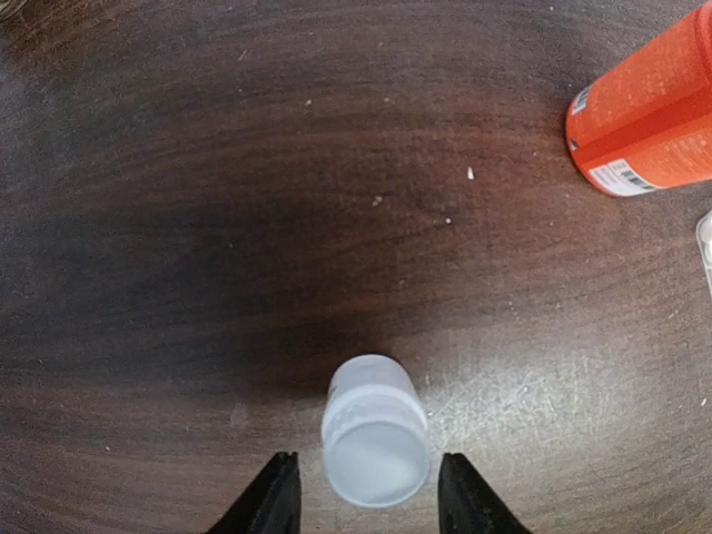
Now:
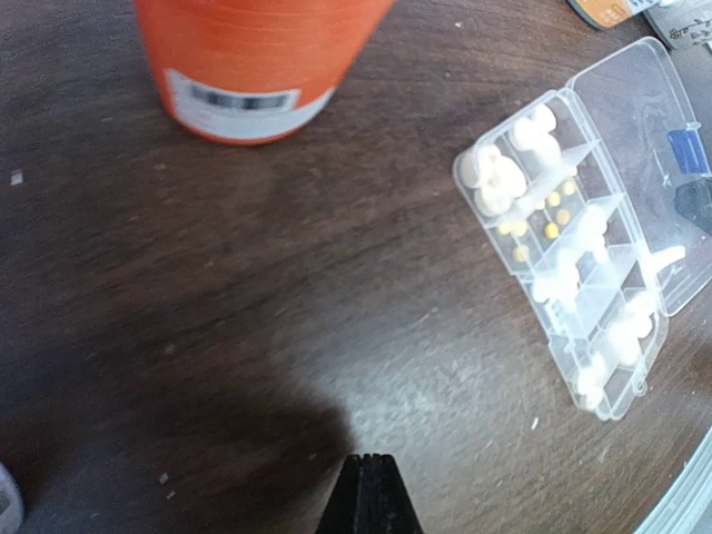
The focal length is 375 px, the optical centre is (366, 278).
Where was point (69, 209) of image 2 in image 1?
[511, 207]
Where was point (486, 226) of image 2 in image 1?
[707, 267]
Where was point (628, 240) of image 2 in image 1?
out of view
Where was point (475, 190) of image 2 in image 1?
[707, 245]
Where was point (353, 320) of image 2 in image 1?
[642, 309]
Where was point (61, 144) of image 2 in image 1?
[504, 160]
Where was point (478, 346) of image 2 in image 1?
[690, 340]
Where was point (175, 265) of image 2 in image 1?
[570, 257]
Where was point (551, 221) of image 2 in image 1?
out of view
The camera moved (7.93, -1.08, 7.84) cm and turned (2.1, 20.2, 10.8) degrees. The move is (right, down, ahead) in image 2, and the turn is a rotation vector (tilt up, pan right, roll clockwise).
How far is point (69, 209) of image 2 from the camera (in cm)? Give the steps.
Match in image 1: (511, 207)
Lens distortion: too large to triangulate
Estimated depth ~ 7.7 cm
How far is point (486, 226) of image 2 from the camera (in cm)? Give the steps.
Match in image 1: (707, 267)
Lens distortion: too large to triangulate
Estimated depth ~ 12.1 cm
